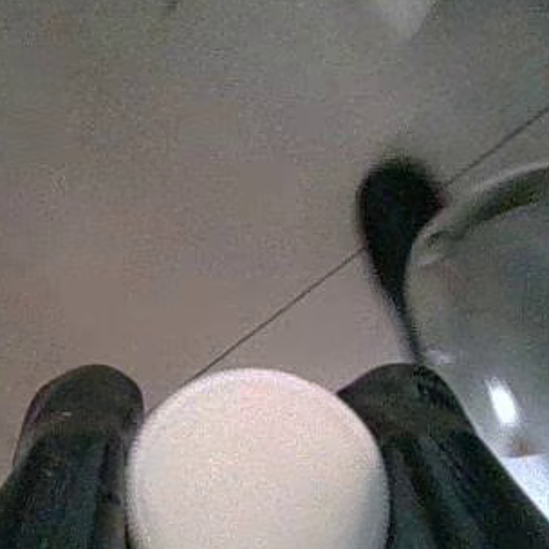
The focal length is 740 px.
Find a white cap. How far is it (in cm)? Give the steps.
Position in the image: (259, 492)
Edges: (129, 502), (387, 502)
Size in pixels = 387 - 129 = 258 px
Actual size: about 2.6 cm
Distance = focal length * actual size / size in pixels = 740 * 2.6 / 258 = 7.5 cm
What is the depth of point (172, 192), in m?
0.596
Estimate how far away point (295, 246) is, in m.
0.591
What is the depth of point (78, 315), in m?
0.639
